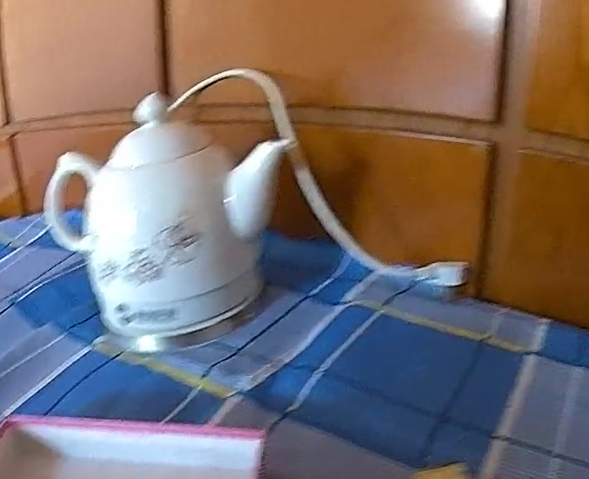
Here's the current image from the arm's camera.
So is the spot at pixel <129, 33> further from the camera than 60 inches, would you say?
No
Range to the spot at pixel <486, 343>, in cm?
40.8 centimeters
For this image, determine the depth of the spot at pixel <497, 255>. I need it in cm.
47.8 centimeters
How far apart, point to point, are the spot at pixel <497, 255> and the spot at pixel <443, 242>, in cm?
5.4 centimeters
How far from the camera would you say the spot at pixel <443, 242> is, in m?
0.502 meters
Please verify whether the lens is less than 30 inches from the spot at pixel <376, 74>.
Yes
